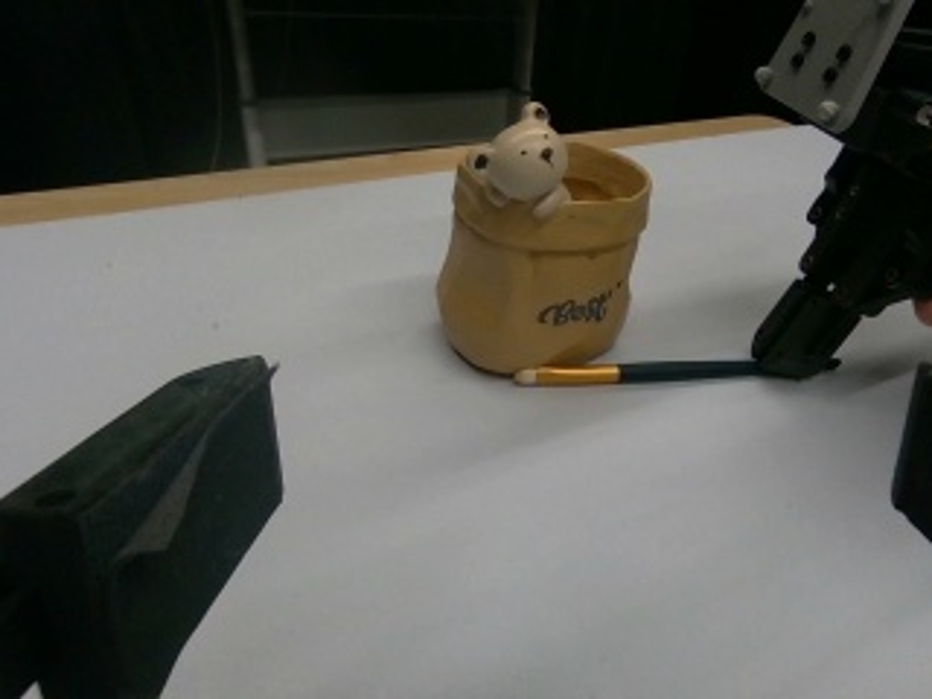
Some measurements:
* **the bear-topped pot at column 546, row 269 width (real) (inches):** 3
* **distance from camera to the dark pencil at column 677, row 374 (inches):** 11
